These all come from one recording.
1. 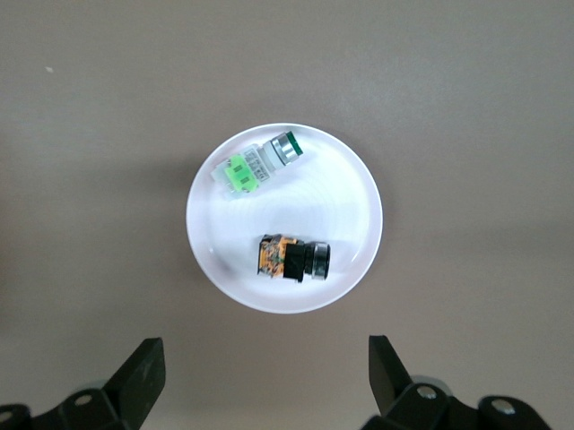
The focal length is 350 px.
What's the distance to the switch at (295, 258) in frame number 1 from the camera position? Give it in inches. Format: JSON {"result_in": 12.8}
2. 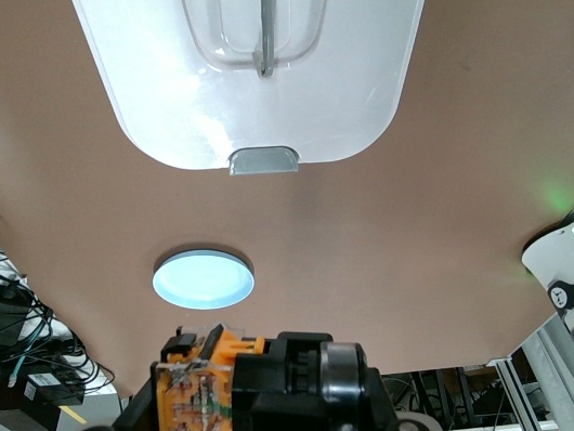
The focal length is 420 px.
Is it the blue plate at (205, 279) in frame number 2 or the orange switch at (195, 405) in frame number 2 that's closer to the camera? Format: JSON {"result": "orange switch"}
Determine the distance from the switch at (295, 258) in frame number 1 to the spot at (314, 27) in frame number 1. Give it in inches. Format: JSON {"result_in": 8.1}
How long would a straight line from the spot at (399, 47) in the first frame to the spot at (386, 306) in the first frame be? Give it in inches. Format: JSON {"result_in": 9.9}
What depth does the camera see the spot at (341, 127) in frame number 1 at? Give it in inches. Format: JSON {"result_in": 12.7}
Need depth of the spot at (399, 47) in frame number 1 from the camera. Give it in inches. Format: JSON {"result_in": 11.9}
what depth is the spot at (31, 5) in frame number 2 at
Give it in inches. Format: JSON {"result_in": 16.5}
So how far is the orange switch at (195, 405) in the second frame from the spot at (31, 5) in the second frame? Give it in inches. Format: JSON {"result_in": 17.8}
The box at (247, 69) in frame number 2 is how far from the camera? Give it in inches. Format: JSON {"result_in": 12.8}
